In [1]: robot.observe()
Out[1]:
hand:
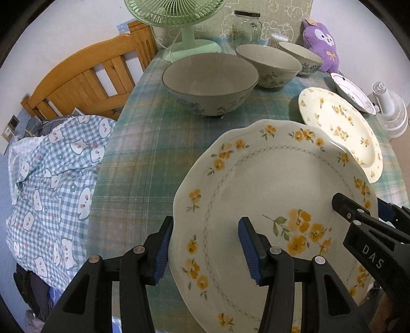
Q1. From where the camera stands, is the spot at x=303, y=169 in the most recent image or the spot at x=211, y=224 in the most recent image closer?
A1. The spot at x=211, y=224 in the most recent image

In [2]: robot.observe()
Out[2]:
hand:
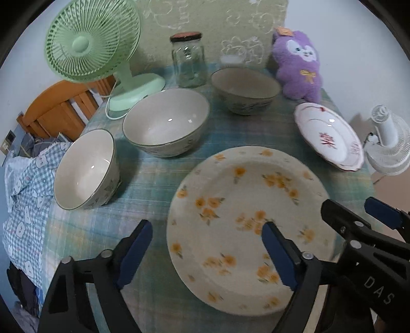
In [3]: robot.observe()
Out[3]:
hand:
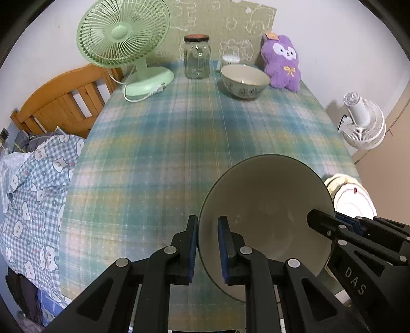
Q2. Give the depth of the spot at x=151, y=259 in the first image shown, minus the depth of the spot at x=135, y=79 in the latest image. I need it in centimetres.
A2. -31.3cm

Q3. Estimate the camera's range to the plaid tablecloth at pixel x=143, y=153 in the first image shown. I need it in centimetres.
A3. ~20.5cm

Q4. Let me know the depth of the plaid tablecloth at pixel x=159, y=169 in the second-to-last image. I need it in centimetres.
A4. ~23.5cm

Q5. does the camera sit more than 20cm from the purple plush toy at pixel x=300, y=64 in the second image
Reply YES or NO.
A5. YES

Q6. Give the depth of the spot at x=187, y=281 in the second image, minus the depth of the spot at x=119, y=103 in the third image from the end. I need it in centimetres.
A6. -47.5cm

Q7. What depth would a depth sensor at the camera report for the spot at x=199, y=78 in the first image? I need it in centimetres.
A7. ~20.8cm

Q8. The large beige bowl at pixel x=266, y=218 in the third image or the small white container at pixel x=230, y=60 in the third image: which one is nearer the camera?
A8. The large beige bowl

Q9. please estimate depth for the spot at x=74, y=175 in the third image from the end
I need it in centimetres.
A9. ~41.4cm

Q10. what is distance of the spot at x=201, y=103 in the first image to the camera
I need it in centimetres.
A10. ~16.0cm

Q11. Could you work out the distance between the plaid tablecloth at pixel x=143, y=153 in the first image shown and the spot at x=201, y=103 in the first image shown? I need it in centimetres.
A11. ~10.5cm

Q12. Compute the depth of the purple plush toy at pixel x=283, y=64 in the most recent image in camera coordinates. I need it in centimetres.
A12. ~34.9cm

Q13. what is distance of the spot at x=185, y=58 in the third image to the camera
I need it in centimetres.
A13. ~35.3cm

